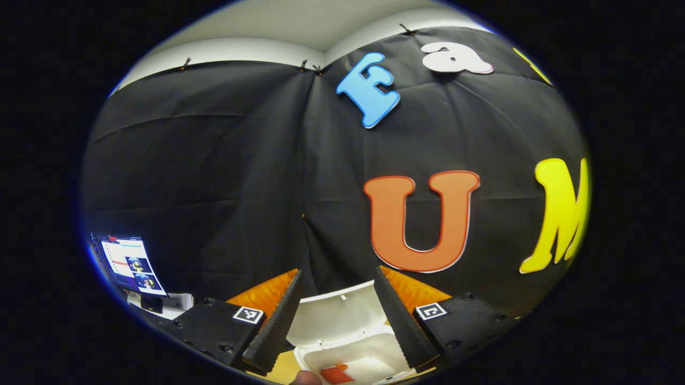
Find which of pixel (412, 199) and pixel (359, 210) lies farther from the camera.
Pixel (359, 210).
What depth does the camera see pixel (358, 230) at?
52.0 centimetres.
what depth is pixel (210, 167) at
47.0 centimetres.
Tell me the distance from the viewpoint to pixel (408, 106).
40.9 centimetres.
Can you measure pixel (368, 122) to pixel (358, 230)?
39.5 centimetres.
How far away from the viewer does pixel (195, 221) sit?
44.7 centimetres.
